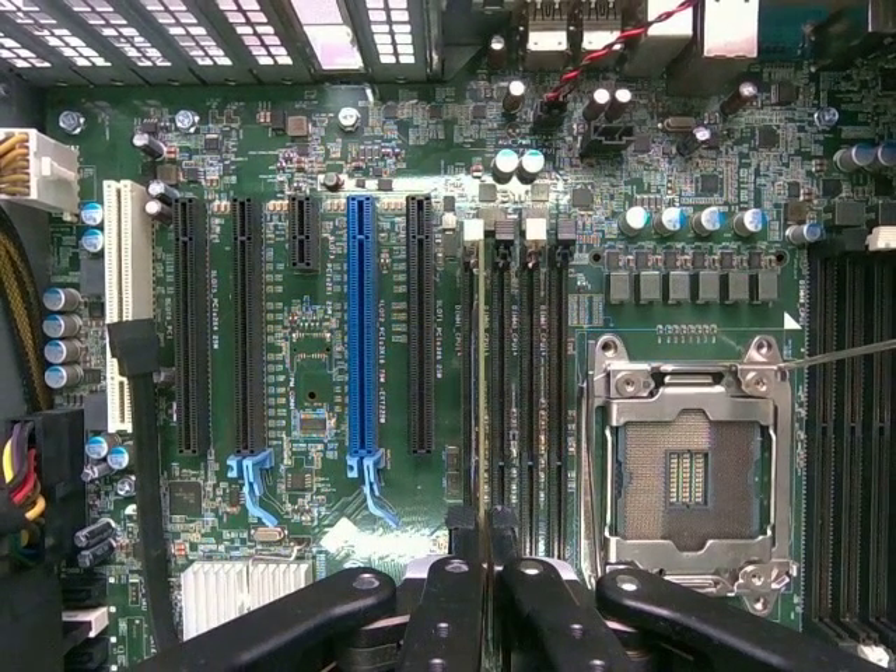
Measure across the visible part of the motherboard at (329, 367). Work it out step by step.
Actual size: about 26.7 cm
Endpoints: (58, 378), (805, 348)
Size in the image = sqrt((805 - 58)^2 + (378 - 348)^2) = 748 px
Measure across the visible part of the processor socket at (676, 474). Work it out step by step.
Actual size: about 6.9 cm
Endpoints: (600, 476), (789, 472)
Size in the image = sqrt((789 - 600)^2 + (476 - 472)^2) = 189 px
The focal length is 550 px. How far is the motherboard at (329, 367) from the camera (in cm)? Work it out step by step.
Depth = focal length * actual size / size in the image = 550 * 26.7 / 748 = 19.6 cm
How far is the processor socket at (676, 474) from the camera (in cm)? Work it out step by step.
Depth = focal length * actual size / size in the image = 550 * 6.9 / 189 = 20.1 cm
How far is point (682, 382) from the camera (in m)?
0.196
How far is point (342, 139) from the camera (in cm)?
19.8
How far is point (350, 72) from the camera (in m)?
0.190
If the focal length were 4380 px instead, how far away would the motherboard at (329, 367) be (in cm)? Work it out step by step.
Depth = focal length * actual size / size in the image = 4380 * 26.7 / 748 = 156.3 cm
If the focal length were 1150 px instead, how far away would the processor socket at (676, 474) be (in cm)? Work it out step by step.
Depth = focal length * actual size / size in the image = 1150 * 6.9 / 189 = 42.0 cm
